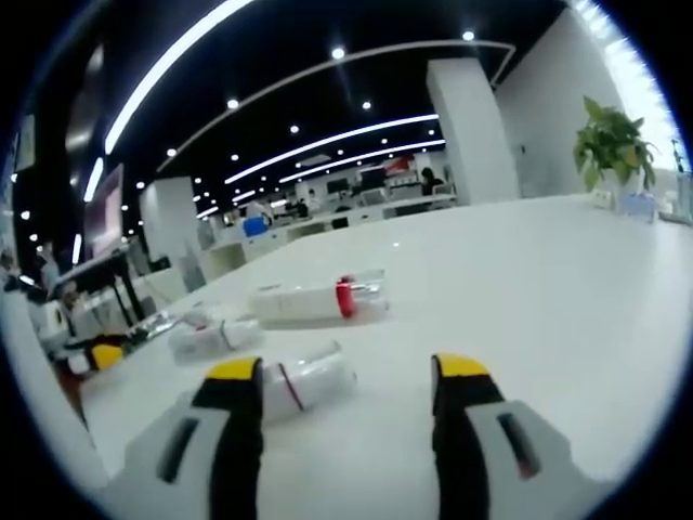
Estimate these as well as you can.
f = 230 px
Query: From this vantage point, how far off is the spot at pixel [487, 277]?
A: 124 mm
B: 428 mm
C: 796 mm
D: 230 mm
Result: D
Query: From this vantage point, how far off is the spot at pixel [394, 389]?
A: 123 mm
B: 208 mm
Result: A
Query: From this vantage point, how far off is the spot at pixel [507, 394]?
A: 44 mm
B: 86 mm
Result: B
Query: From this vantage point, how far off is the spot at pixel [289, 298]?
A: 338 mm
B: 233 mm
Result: B
